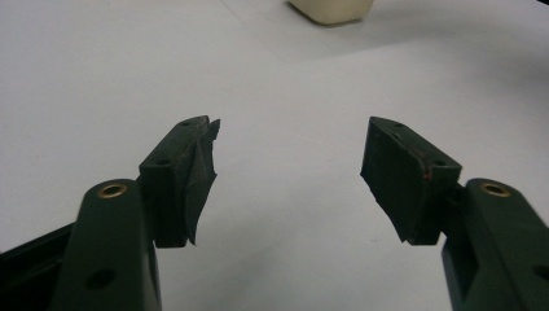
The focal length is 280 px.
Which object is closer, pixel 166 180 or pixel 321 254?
pixel 166 180

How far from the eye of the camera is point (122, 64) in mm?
213

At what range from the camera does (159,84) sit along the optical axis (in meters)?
0.203

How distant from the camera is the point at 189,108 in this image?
7.55 inches

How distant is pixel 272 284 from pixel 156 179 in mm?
79

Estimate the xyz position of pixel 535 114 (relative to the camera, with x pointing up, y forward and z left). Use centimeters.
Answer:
(3.7, 24.9, -23.3)

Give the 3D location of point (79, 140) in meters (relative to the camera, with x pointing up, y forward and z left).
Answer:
(0.009, 0.162, 0.113)

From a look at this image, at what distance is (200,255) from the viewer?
0.425 ft

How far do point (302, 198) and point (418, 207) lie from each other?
0.271ft

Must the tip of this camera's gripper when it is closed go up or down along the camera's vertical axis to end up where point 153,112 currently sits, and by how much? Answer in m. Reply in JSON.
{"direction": "up", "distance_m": 0.024}

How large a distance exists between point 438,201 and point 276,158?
107mm

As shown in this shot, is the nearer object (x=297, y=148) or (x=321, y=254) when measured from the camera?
(x=321, y=254)

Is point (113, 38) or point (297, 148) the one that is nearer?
point (297, 148)

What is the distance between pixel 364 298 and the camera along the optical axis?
0.419ft

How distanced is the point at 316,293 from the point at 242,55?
7.70 inches

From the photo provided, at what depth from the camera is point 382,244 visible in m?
0.146

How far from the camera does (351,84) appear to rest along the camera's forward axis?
0.780ft

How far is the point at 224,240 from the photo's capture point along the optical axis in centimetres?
13.6

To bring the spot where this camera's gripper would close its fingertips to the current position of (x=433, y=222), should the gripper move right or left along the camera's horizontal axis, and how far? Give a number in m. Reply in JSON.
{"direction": "right", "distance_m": 0.041}

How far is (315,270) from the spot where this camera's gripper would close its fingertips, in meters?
0.066

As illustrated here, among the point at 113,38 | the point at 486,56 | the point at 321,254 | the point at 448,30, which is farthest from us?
the point at 448,30

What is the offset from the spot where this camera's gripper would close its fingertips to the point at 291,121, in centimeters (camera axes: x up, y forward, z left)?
(2.0, 9.0, -0.7)

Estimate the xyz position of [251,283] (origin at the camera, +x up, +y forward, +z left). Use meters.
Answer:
(-0.057, 0.125, 0.010)

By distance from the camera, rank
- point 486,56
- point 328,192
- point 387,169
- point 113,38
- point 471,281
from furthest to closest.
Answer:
point 486,56
point 113,38
point 328,192
point 387,169
point 471,281

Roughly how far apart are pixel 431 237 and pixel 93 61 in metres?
0.242

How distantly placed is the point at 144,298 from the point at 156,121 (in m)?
0.151

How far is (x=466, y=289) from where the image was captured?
6.4 cm
